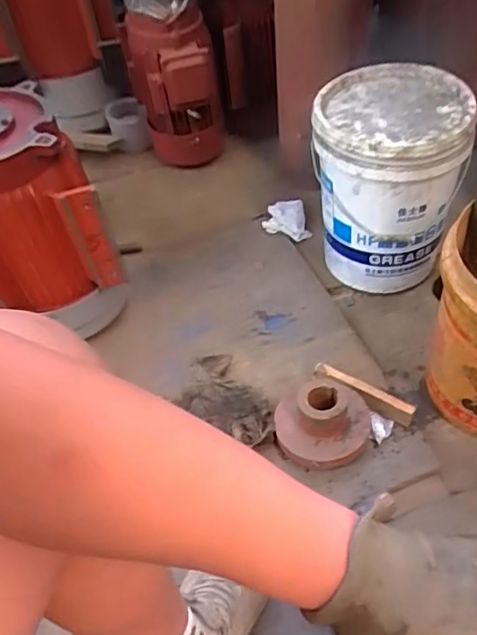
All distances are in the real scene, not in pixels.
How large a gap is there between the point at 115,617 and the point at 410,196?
2.635 ft

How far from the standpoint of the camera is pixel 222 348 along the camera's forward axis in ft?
3.41

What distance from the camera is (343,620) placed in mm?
286

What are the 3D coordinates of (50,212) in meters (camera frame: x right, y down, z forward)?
(-0.281, -0.148, 0.924)

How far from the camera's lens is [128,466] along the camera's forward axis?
0.25 meters

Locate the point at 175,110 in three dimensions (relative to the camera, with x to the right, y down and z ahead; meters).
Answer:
(-0.126, -0.435, 1.334)

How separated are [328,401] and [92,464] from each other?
0.64 meters

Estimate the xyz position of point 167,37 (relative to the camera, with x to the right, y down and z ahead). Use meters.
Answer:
(-0.126, -0.526, 1.213)

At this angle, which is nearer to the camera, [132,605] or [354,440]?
[132,605]

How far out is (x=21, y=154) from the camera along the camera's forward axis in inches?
34.09

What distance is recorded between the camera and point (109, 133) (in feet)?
4.88

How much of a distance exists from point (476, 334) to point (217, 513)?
1.938 feet

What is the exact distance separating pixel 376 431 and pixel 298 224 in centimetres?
55.7

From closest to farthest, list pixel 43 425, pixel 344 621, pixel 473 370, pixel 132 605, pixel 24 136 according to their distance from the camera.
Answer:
pixel 43 425
pixel 344 621
pixel 132 605
pixel 473 370
pixel 24 136

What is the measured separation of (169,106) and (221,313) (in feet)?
1.65

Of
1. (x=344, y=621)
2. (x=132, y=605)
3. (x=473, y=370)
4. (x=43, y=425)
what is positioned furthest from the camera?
(x=473, y=370)

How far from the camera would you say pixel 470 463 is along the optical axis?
0.85 metres

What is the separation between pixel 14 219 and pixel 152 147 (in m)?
0.66

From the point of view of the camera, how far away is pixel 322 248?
120.5cm

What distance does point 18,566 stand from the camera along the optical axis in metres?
0.33

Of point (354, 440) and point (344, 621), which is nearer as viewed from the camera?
point (344, 621)

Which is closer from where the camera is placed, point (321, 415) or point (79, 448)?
point (79, 448)

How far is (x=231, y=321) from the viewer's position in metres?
1.10
